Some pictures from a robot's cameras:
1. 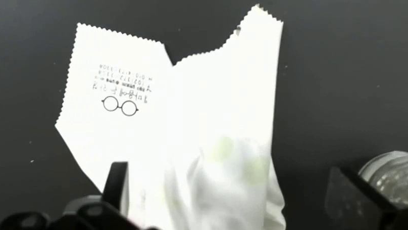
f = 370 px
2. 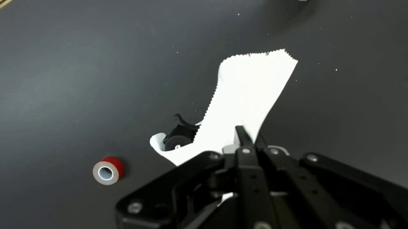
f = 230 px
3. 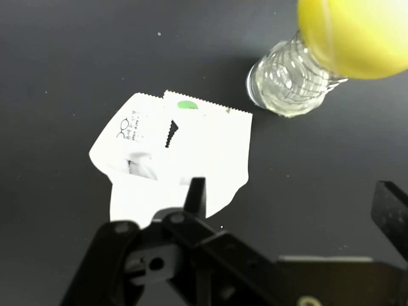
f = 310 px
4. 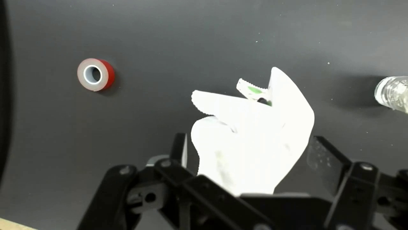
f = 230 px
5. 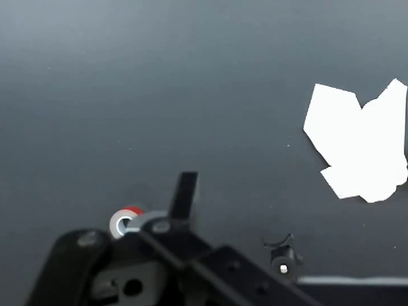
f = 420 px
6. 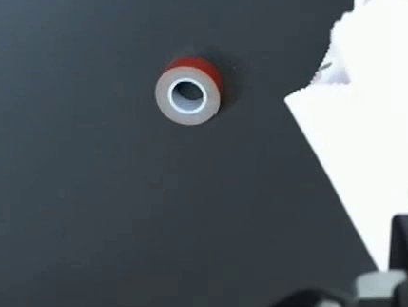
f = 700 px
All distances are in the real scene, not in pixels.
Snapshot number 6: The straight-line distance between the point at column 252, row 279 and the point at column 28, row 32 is 305 millimeters.
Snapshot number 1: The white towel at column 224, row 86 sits 235 millimeters from the camera.
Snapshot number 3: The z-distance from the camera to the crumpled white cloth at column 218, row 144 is 302 millimeters.
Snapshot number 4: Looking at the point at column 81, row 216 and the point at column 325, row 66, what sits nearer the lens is the point at column 325, row 66.
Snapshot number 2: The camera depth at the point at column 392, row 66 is 402 millimeters.
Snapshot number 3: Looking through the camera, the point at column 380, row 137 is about 313 millimeters away.
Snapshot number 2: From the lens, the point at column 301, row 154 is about 453 millimeters away.
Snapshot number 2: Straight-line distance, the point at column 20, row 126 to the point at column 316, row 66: 576 millimeters.
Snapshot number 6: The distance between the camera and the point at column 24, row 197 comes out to 673 millimeters.
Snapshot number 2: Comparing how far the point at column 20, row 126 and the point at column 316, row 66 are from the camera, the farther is the point at column 20, row 126.
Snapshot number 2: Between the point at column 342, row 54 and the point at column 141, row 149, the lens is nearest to the point at column 342, row 54.
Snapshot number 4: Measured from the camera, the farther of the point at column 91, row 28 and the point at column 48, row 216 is the point at column 48, row 216.
